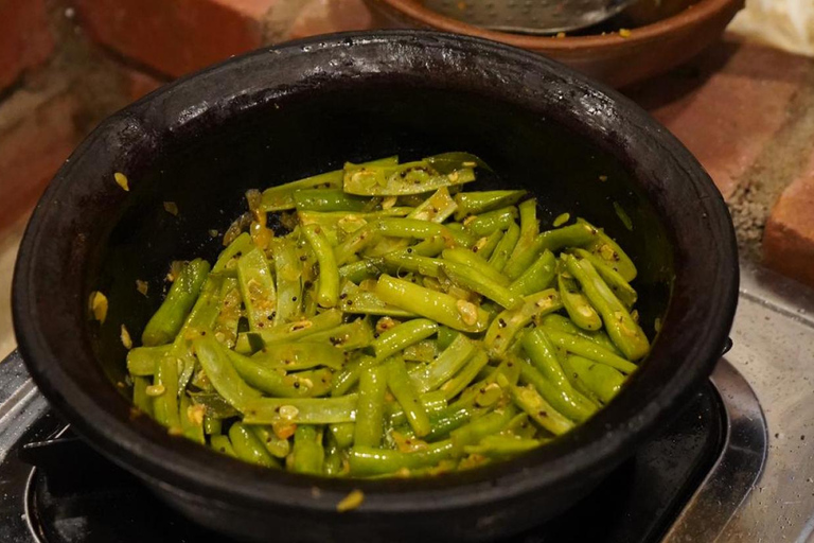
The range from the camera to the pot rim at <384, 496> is 15.7 inches.
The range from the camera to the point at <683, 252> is 18.1 inches.
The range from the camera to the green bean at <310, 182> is 21.3 inches.
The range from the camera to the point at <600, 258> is 20.1 inches.
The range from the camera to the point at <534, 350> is 18.7 inches.
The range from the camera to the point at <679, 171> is 18.6 inches.
